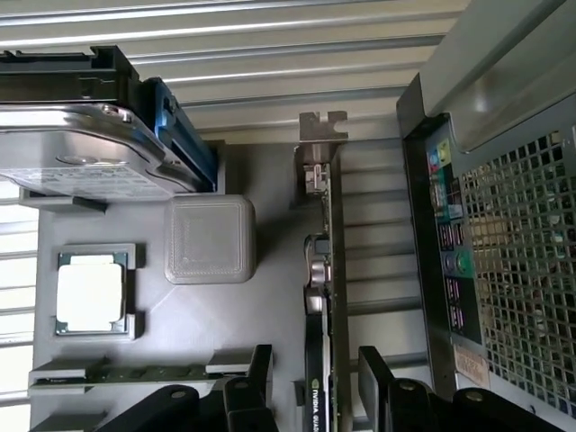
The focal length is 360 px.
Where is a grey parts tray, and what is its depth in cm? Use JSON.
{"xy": [211, 229], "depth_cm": 11.2}
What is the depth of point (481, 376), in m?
0.203
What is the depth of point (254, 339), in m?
0.246
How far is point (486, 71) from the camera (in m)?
0.160
